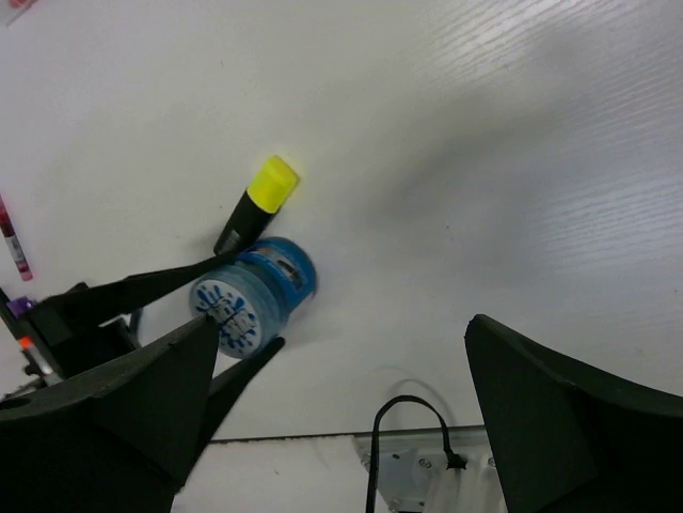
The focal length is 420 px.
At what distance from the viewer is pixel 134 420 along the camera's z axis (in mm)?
90

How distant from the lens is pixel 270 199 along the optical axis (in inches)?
11.58

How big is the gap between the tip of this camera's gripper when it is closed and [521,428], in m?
0.07

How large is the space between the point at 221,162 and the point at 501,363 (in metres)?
0.26

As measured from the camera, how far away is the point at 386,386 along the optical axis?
352mm

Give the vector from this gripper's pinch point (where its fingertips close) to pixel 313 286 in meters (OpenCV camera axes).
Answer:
(-0.025, -0.002, 0.180)

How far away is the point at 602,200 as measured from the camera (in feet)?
0.75

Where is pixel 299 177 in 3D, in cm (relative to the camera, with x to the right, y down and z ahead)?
(-3.5, -5.9, 29.6)

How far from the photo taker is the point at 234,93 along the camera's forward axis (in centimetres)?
28.6

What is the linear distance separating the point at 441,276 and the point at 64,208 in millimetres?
377

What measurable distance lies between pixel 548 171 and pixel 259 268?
7.45 inches

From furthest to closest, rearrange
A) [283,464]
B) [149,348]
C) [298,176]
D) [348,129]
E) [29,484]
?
[283,464]
[298,176]
[348,129]
[149,348]
[29,484]

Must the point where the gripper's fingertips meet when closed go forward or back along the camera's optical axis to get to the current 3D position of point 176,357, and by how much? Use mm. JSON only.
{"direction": "back", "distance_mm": 37}

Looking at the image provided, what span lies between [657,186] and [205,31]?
28.5 cm

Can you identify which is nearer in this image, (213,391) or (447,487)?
(213,391)

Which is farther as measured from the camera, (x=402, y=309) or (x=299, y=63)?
(x=402, y=309)

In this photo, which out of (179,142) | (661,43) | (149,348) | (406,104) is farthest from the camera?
(179,142)

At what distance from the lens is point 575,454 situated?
0.08 m

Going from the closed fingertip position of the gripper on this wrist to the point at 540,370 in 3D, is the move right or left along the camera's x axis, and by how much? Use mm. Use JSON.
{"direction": "right", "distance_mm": 46}

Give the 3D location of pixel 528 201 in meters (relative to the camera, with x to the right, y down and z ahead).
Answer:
(0.104, -0.035, 0.243)

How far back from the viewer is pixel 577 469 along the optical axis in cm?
7.8

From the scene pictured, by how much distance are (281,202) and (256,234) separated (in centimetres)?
3.6

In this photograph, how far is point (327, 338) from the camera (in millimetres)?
354

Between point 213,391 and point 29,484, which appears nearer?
point 29,484

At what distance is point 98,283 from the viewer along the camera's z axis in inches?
17.70

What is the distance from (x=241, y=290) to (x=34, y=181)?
0.30 meters

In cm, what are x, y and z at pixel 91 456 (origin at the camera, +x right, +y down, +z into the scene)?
(-4.6, 3.5, 7.4)
